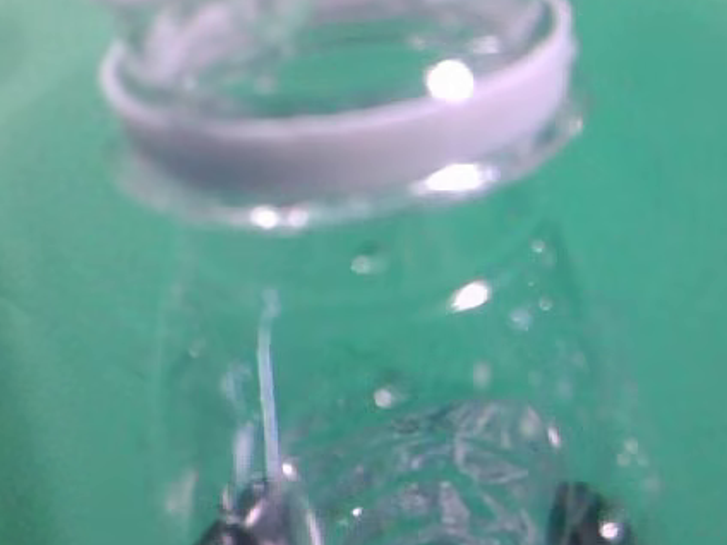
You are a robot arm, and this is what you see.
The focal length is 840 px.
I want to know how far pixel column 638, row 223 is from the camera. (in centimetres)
About 26.3 centimeters.
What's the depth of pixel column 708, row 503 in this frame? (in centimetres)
About 22.2 centimeters from the camera.
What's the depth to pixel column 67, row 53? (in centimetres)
The depth is 30.6 centimeters.
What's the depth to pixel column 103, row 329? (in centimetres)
About 25.5 centimeters from the camera.
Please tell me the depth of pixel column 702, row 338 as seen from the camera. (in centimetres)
Approximately 24.3 centimeters.
